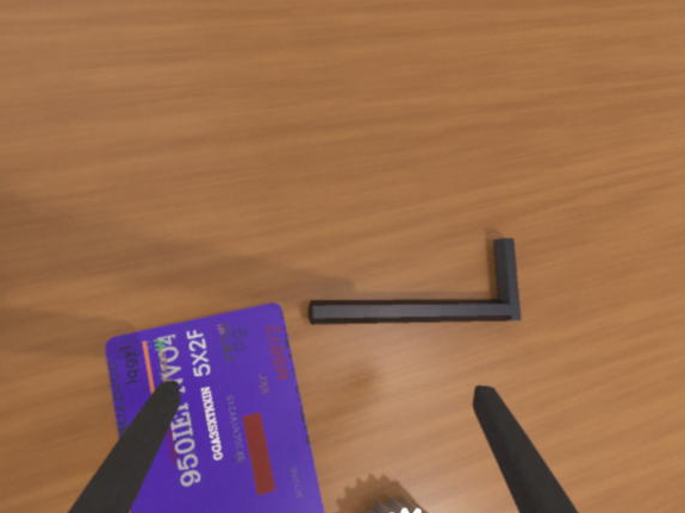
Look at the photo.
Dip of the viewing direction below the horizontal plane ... 72°
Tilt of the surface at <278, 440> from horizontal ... 0°
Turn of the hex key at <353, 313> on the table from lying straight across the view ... 2°
